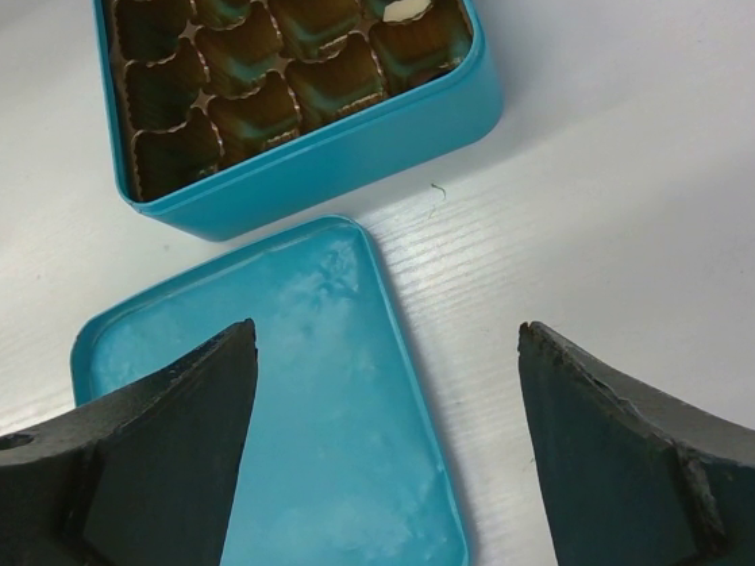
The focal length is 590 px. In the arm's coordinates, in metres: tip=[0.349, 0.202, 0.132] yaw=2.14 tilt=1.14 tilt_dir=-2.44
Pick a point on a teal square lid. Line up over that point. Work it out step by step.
Teal square lid: at (345, 509)
Going straight down, the gripper lands at: (464, 366)
Error right in the image ≈ -0.056 m
Error up in the image ≈ -0.064 m
Image right, in the arm's axes = (cos(yaw), sin(yaw)) = (cos(2.14), sin(2.14)) = (-0.539, 0.842)
Image up, in the arm's axes = (-sin(yaw), cos(yaw)) = (-0.842, -0.539)
Move = error right × image right + error up × image up = -0.056 × (-0.539, 0.842) + (-0.064) × (-0.842, -0.539) = (0.084, -0.013) m
Goal = tip + move = (0.349, 0.202) + (0.084, -0.013) = (0.433, 0.189) m
Length of the move = √(0.084² + (-0.013)²) = 0.085 m
Lined up before moving (within 0.02 m)? 0.085 ≥ 0.02, so no
